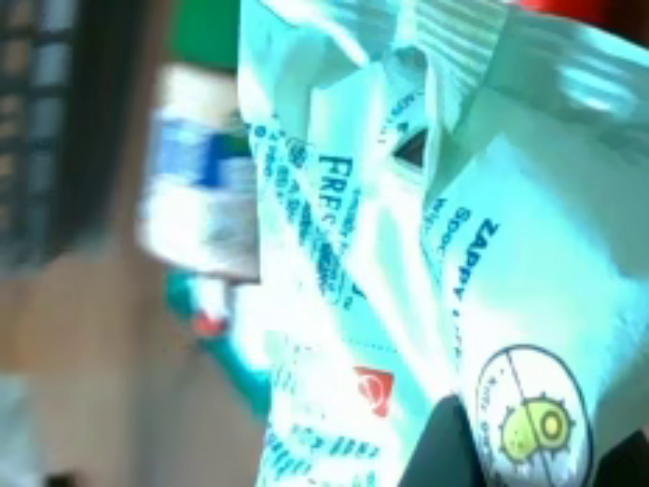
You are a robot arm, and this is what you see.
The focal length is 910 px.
What is the distance between the camera and the surface at (x=619, y=261), in millimeters?
75 mm

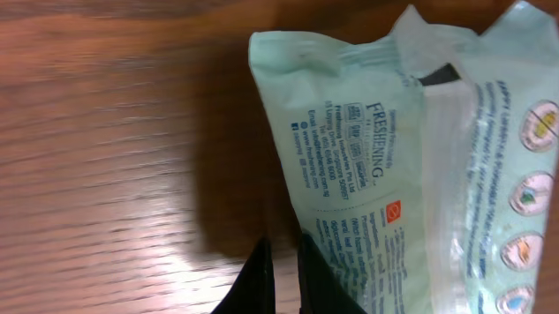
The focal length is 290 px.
What is the distance between the camera and the surface at (x=529, y=125), in millimeters?
92 mm

